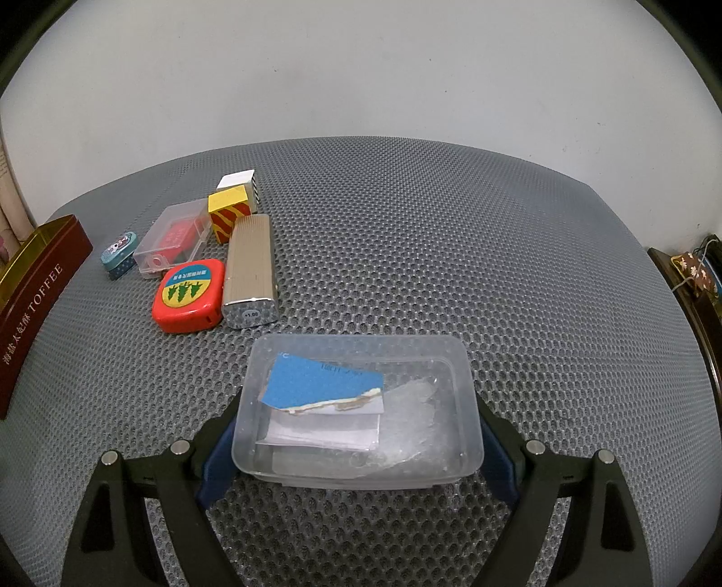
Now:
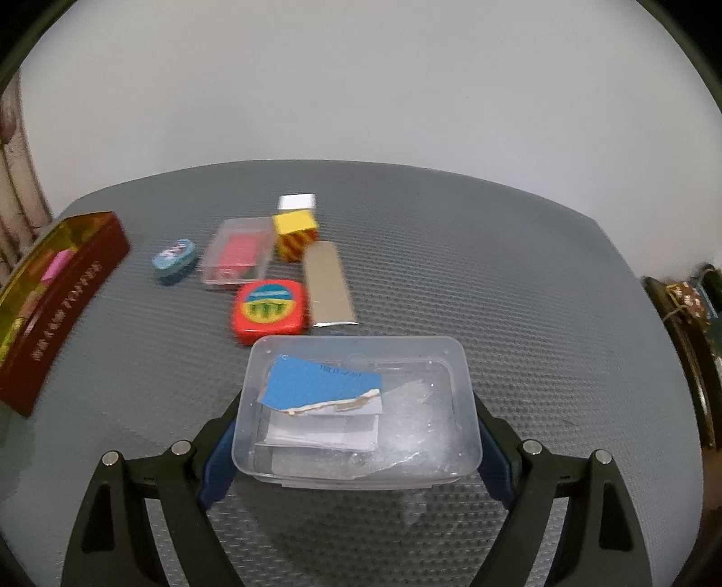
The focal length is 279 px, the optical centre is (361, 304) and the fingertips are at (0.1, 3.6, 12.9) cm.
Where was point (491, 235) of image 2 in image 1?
[478, 203]
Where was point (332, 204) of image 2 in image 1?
[285, 180]
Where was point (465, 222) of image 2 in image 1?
[445, 189]
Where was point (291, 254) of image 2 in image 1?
[223, 232]
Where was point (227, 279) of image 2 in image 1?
[158, 266]
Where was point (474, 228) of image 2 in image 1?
[457, 196]
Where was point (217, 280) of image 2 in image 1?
[151, 268]
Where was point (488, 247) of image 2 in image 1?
[476, 216]
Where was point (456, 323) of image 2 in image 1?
[441, 302]
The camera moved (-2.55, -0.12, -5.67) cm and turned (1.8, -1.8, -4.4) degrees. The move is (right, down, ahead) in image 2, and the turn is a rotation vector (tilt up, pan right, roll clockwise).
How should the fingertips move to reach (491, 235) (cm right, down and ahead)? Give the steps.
Match in image 1: (478, 203)
Lens distortion: too large to triangulate
Estimated depth ≈ 29.5 cm
Right of the camera ≈ 15.3 cm
Down from the camera ≈ -8.1 cm
Offset = (right, down, depth) - fingertips = (15.3, -8.1, 29.5) - (0.1, 3.6, 12.9) = (15.2, -11.7, 16.6) cm
If I closed now, would that point be between the fingertips? no
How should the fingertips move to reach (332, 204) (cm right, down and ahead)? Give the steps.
Match in image 1: (285, 180)
Lens distortion: too large to triangulate
Estimated depth ≈ 31.5 cm
Right of the camera ≈ -3.4 cm
Down from the camera ≈ -11.8 cm
Offset = (right, down, depth) - fingertips = (-3.4, -11.8, 31.5) - (0.1, 3.6, 12.9) = (-3.5, -15.4, 18.6) cm
If I closed now, would that point be between the fingertips? no
